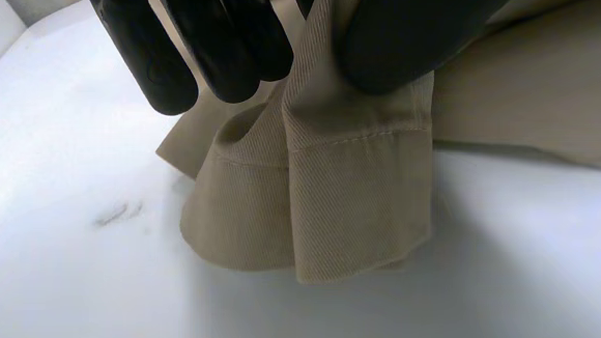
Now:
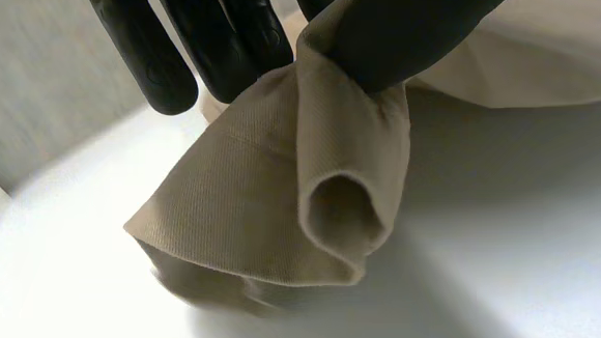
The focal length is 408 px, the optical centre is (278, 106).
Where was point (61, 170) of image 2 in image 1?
[81, 10]
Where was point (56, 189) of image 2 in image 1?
[73, 25]
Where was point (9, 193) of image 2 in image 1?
[28, 25]
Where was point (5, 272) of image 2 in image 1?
[13, 91]
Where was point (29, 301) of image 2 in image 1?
[31, 119]
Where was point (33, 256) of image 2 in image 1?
[41, 81]
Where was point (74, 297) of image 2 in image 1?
[74, 121]
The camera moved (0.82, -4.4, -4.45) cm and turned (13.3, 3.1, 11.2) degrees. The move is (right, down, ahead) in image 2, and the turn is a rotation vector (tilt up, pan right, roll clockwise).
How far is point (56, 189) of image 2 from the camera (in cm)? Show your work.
Match in image 1: (73, 25)
Lens distortion: small
With the camera's turn undone = (73, 25) rotated by (-13.3, -3.1, -11.2) degrees = (43, 163)
Shift in y = 163 - 189 = -26 px
Pixels from centre = 163 - 106 = 57 px
Depth = (focal length × move down - pixels from centre × move ahead) / shift = (408 × (-4.4) - 57 × (-4.45)) / (-26) = (-1795.2 - (-253.65)) / (-26) = -1541.55 / (-26) = 59.3 cm
